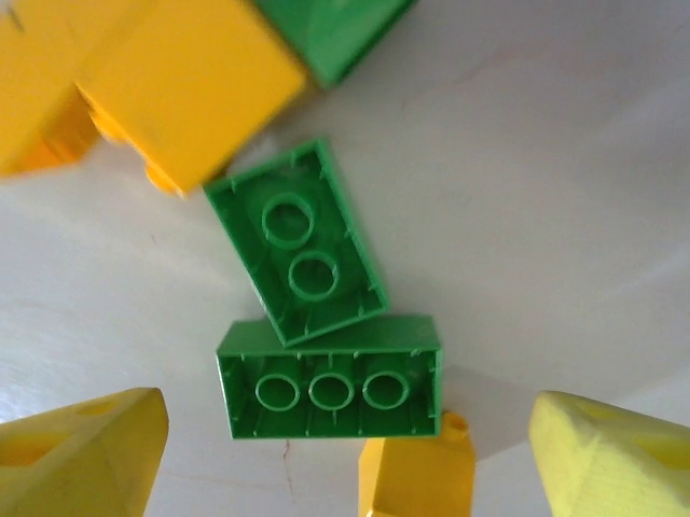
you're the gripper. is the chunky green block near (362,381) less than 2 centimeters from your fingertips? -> no
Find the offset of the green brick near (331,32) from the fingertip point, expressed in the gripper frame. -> Your fingertips get to the green brick near (331,32) if you move the hand 0.4 centimeters left, 7.5 centimeters up and 2.6 centimeters forward.
